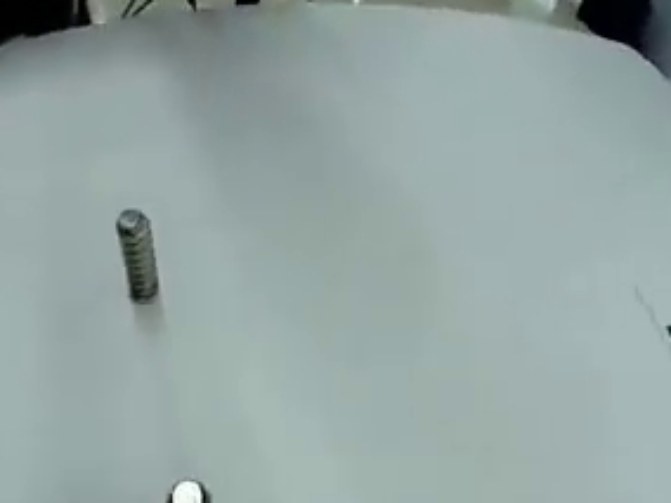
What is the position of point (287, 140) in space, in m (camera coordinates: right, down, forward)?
(-0.033, -0.081, 0.359)

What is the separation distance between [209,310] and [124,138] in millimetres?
162

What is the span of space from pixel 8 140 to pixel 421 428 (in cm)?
34.5

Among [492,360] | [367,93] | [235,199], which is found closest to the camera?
[492,360]

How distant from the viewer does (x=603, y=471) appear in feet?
0.795

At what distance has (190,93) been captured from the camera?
38.1cm

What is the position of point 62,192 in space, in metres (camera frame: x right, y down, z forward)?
(-0.173, -0.043, 0.287)

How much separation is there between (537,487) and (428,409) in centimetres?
7.6

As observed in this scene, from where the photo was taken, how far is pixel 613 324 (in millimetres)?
317

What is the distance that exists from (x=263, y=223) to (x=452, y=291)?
0.121 m

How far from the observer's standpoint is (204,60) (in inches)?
16.55

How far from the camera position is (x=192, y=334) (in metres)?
0.242

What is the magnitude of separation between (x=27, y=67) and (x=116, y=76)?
0.330ft

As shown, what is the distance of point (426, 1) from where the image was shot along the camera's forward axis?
283.4cm

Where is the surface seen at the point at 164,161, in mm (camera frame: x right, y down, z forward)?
(-113, -63, 321)

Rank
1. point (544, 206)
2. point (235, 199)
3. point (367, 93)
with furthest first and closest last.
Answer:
point (367, 93) > point (544, 206) > point (235, 199)

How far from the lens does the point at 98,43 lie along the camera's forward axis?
42.4cm

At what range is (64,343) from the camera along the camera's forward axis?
0.221m

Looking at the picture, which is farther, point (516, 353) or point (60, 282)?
point (516, 353)

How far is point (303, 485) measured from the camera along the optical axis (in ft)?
0.674

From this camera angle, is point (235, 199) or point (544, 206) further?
point (544, 206)

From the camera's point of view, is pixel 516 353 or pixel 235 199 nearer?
pixel 516 353

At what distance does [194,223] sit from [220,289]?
5.1 cm
